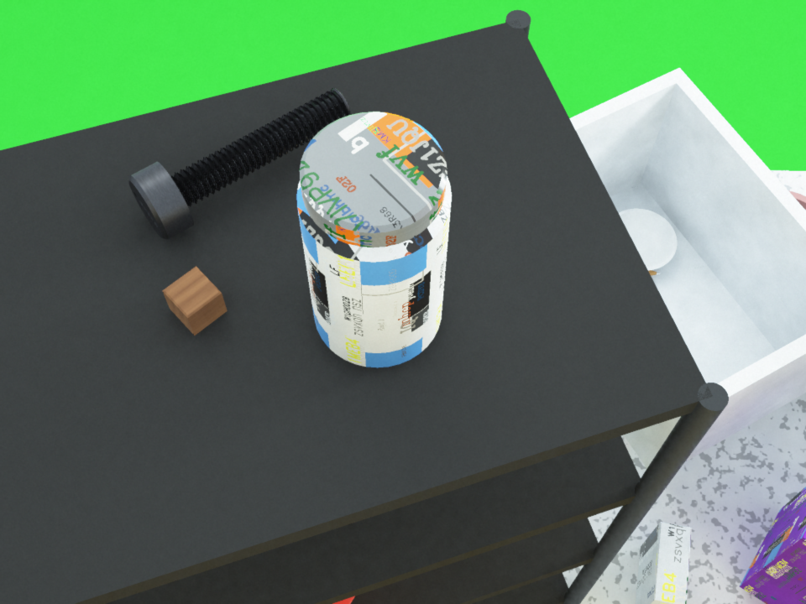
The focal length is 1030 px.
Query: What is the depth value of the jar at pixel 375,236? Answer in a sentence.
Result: The jar at pixel 375,236 appears at a camera distance of 16.0 inches.
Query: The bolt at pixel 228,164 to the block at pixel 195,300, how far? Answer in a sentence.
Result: A string stretched from the bolt at pixel 228,164 to the block at pixel 195,300 would measure 3.2 inches.
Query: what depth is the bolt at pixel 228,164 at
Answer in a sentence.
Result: The camera is separated from the bolt at pixel 228,164 by 21.5 inches.
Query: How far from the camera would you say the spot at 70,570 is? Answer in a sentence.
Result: From where the picture was taken, the spot at 70,570 is about 18.5 inches away.
